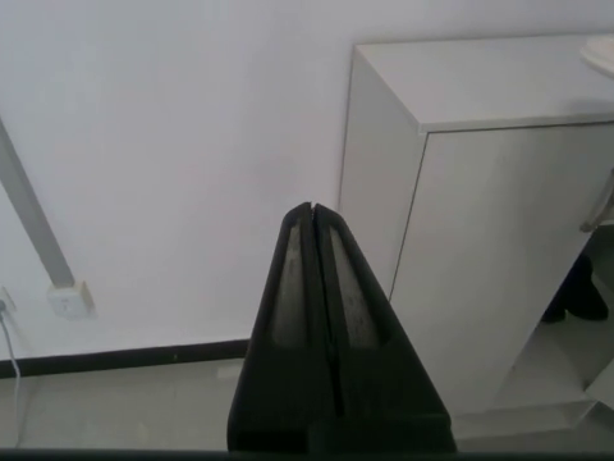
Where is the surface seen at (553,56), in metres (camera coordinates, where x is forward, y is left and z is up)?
(0.577, -0.323, 0.228)

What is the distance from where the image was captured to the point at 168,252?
830 millimetres

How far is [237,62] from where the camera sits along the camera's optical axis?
0.62 m

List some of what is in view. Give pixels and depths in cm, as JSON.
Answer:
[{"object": "cabinet", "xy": [485, 77], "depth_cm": 51.3}, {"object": "bar handle", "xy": [605, 199], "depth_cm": 50.4}]

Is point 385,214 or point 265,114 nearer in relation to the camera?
point 385,214

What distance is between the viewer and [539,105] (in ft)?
1.47

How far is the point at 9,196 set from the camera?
2.204ft

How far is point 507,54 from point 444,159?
10.12 inches

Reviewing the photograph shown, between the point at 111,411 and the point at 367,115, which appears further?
the point at 111,411

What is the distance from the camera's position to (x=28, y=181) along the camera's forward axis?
2.238 ft

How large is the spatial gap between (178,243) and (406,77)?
0.53m

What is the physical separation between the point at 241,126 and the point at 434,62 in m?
0.31

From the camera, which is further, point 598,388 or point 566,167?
point 598,388

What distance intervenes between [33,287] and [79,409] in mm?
337

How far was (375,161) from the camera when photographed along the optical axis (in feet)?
1.86

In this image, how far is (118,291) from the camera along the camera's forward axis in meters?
0.88

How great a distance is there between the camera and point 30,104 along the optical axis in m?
0.61

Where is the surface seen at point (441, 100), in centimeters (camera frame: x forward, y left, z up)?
(45.5, -14.1, 13.7)
